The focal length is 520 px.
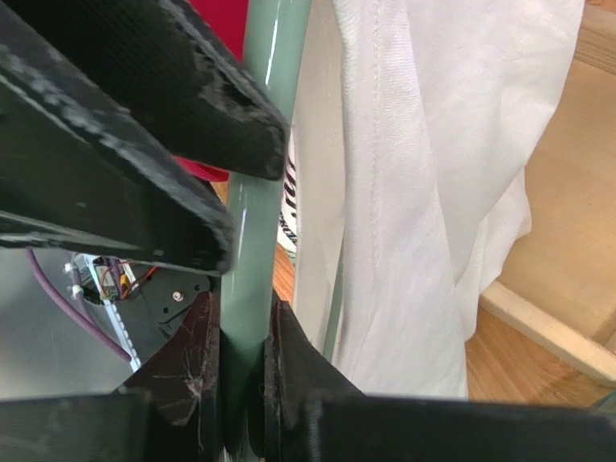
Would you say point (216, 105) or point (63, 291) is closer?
point (216, 105)

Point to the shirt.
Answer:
[421, 142]

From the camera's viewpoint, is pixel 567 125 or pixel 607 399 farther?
pixel 567 125

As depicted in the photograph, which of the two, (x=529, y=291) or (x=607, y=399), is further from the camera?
(x=529, y=291)

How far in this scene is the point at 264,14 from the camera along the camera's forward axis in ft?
0.29

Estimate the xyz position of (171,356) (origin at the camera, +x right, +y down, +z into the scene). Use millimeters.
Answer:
(-25, 23, 94)

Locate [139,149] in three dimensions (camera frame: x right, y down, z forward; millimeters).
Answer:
(-21, -10, 63)

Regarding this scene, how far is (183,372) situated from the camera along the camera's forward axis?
8.7 cm

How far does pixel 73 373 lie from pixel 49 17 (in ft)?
1.73

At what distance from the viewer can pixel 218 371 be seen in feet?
0.29

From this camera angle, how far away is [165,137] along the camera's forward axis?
90 millimetres

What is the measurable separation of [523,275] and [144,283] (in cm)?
35.5

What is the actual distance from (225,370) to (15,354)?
1.877 ft

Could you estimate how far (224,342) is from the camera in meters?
0.10

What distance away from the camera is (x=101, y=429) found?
0.102 ft

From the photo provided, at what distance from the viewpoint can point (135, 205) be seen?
6.6 cm

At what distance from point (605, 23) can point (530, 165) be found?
11.6 centimetres

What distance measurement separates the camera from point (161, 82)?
0.08 metres
